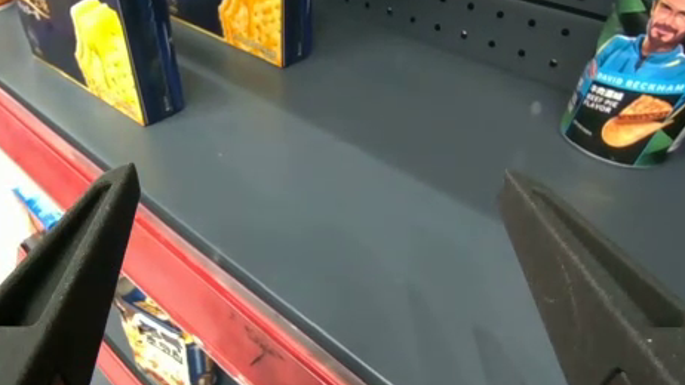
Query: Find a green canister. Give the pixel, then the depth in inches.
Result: (638, 55), 12.0 inches
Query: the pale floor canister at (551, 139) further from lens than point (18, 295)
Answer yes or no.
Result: no pale floor canister visible
